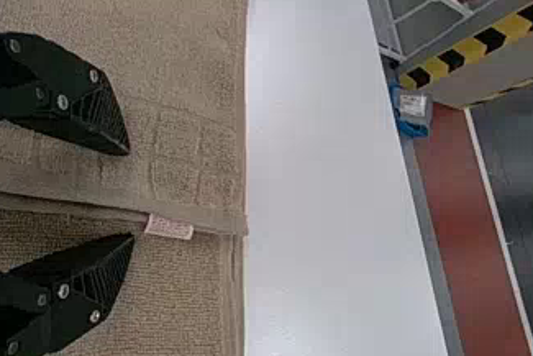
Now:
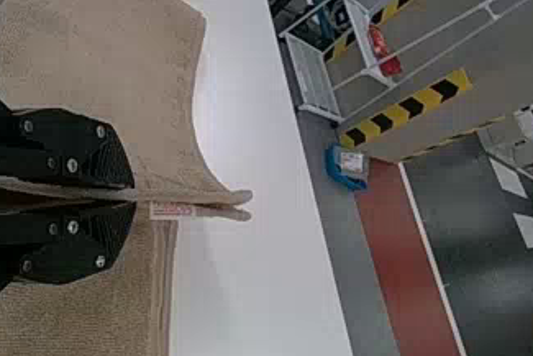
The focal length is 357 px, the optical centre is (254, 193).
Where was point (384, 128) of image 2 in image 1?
[453, 67]
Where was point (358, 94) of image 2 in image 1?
[426, 26]
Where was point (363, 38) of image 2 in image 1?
out of view
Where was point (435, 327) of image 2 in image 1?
[494, 285]
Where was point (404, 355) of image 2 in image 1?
[458, 311]
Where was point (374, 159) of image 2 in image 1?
[438, 104]
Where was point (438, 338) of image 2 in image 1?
[497, 297]
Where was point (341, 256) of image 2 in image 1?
hidden
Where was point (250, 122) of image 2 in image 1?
[319, 22]
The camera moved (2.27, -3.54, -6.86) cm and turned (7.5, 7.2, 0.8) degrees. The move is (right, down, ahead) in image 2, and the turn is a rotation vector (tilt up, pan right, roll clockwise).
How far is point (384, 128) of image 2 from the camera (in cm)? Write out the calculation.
Same point in image 1: (453, 67)
Lens distortion: small
Without the rotation = (453, 67) rotated by (-7.5, -7.2, -0.8) degrees = (391, 121)
Shift in x = 391 - 384 = 7 px, too small to triangulate
Depth by eye ≈ 218.7 cm
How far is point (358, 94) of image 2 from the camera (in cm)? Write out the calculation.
Same point in image 1: (426, 26)
Lens distortion: small
Without the rotation = (426, 26) rotated by (-7.5, -7.2, -0.8) degrees = (365, 85)
Shift in y = 85 - 94 = -9 px, too small to triangulate
Depth by eye ≈ 225.4 cm
